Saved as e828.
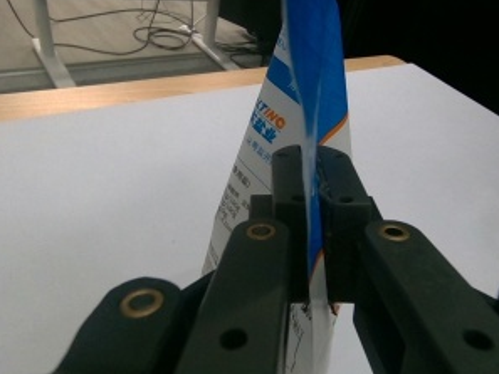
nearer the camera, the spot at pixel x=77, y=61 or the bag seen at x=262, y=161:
the bag seen at x=262, y=161
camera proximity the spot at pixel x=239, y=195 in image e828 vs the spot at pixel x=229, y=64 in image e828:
the spot at pixel x=239, y=195 in image e828
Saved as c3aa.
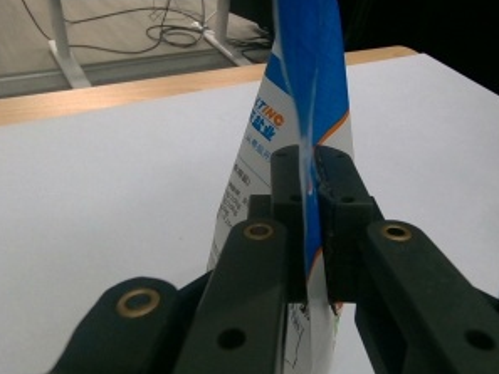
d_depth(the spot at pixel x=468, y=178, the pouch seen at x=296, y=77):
0.27 m
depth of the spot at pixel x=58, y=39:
1.55 m
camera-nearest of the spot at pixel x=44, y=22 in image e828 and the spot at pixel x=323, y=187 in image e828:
the spot at pixel x=323, y=187 in image e828
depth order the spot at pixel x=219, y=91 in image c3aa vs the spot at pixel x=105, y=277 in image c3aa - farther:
the spot at pixel x=219, y=91 in image c3aa
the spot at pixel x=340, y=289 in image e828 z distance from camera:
0.08 m
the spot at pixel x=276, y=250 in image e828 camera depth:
0.07 m
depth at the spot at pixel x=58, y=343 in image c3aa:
0.19 m
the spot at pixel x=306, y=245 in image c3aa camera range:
0.08 m
